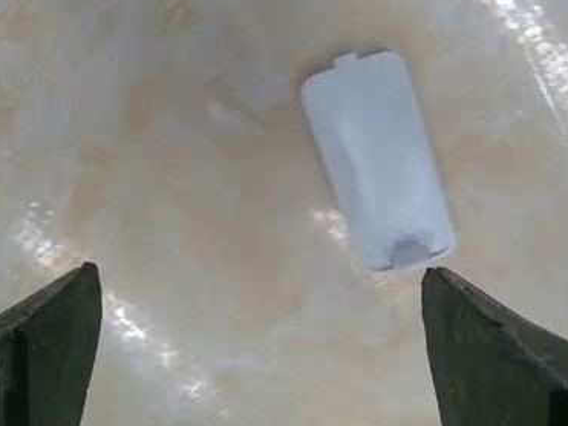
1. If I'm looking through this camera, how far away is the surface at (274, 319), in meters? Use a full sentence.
The range from the camera to the surface at (274, 319) is 0.202 m.
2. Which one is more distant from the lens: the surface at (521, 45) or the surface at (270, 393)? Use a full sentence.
Of the surface at (521, 45) and the surface at (270, 393), the one with the larger depth is the surface at (270, 393).
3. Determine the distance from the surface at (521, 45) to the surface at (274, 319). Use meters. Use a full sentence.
Measured point to point, the surface at (521, 45) and the surface at (274, 319) are 0.104 m apart.
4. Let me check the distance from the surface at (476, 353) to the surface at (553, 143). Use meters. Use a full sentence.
The distance of the surface at (476, 353) from the surface at (553, 143) is about 0.088 m.
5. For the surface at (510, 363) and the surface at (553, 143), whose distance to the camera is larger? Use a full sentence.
Comparing how far the surface at (510, 363) and the surface at (553, 143) are from the camera, the farther is the surface at (553, 143).
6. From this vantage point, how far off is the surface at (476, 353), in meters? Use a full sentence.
Measured from the camera, the surface at (476, 353) is 0.112 m away.
